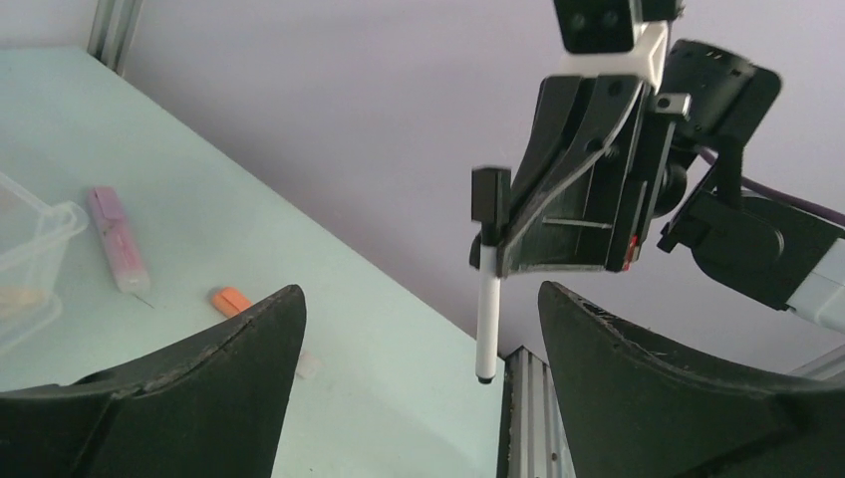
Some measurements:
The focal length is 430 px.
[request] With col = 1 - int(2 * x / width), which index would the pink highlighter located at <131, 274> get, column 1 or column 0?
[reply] column 1
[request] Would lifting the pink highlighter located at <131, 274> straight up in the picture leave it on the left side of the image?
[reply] yes
